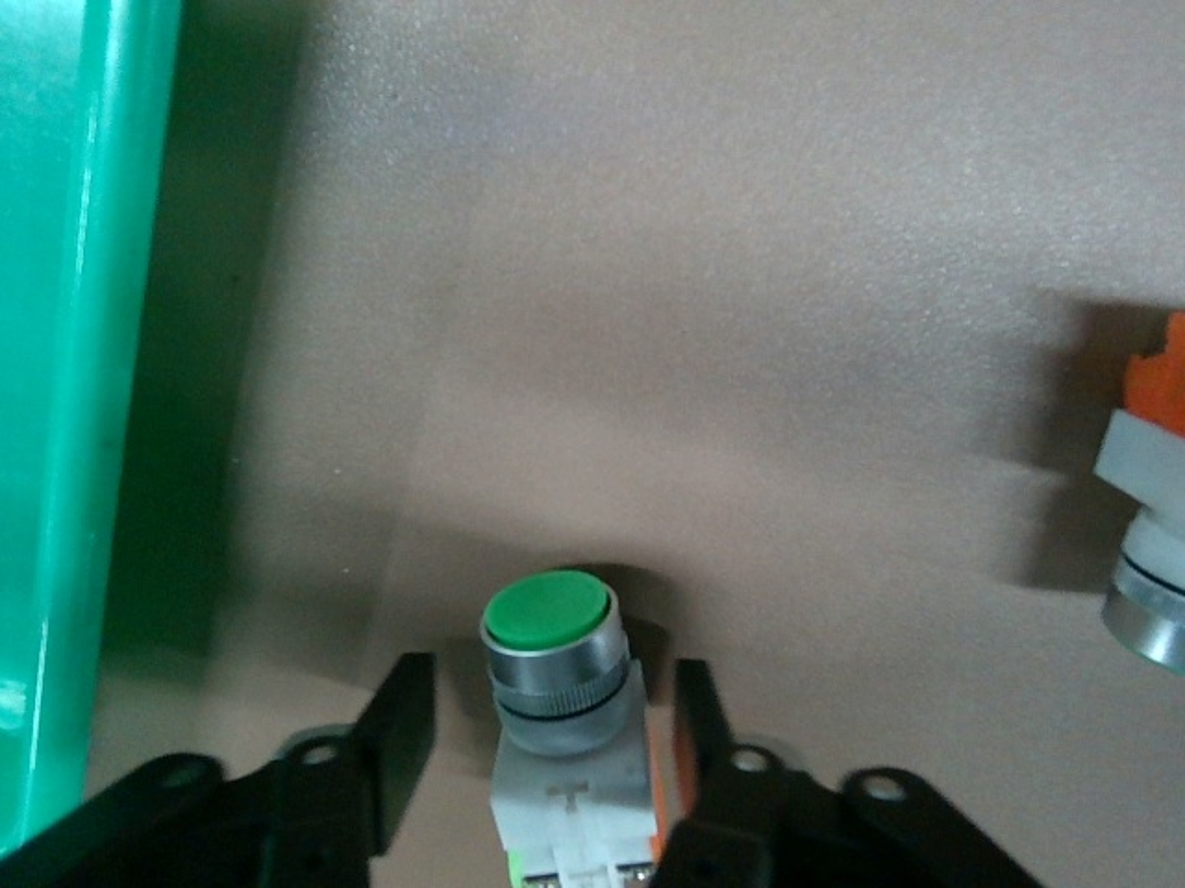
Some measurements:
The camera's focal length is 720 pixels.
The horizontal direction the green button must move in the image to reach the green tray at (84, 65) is left.
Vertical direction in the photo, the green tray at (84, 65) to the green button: down.
